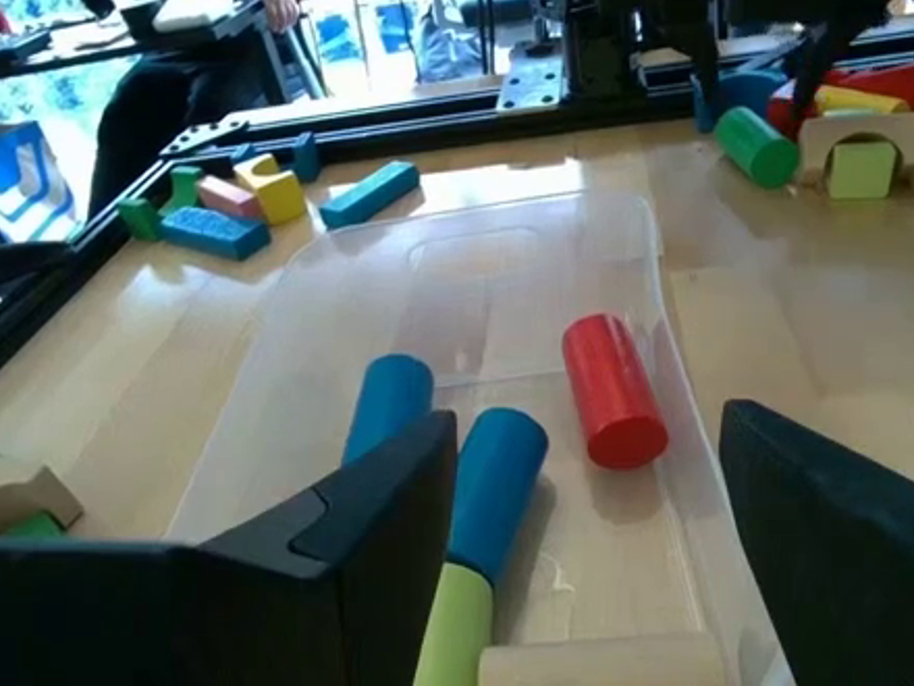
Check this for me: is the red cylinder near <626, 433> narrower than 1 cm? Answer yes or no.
no
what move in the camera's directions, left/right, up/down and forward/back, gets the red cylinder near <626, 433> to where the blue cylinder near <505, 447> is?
4.2 cm left; 0.4 cm down; 0.5 cm back
